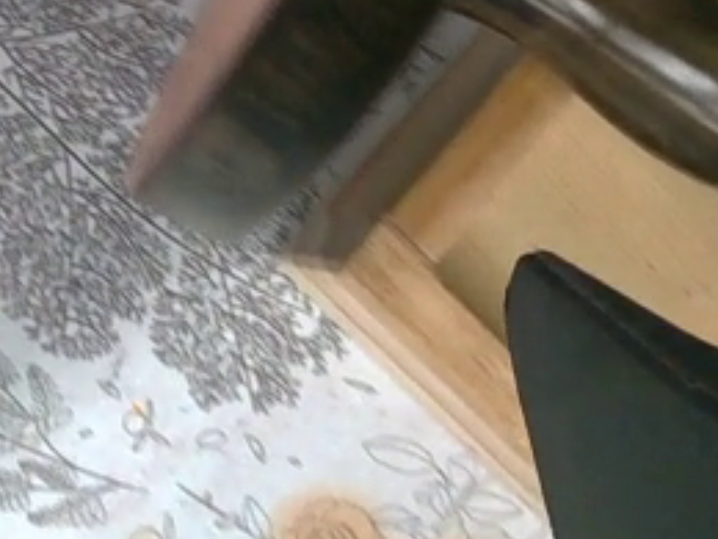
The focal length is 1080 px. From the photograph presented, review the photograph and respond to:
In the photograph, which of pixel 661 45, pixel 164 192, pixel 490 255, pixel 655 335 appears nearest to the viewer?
pixel 655 335

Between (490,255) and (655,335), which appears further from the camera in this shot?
(490,255)

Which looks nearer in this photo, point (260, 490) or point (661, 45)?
point (661, 45)

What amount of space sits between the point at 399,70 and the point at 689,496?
0.067m

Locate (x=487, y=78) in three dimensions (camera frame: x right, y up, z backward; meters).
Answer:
(0.029, 0.044, -0.247)

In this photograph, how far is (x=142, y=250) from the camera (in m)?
0.266

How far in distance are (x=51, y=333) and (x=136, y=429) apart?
0.106 ft

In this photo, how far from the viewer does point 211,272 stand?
0.273 metres

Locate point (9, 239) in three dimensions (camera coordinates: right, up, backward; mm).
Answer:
(-85, 7, -254)

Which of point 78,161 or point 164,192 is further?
point 78,161

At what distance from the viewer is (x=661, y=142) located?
0.715 ft

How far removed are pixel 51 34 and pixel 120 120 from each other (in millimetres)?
27

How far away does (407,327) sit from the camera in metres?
0.238

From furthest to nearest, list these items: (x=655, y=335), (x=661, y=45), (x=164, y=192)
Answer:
1. (x=661, y=45)
2. (x=164, y=192)
3. (x=655, y=335)

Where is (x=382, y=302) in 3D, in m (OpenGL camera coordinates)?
(0.005, -0.007, -0.235)

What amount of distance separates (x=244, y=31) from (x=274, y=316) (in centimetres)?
14.2

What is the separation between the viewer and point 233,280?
275 mm

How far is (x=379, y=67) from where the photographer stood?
0.467ft

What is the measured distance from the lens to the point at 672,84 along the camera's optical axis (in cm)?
20.8

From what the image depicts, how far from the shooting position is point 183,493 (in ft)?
0.897

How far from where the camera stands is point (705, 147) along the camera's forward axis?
0.216 m

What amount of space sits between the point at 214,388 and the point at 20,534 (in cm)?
5.8

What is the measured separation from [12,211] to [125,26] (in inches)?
2.13
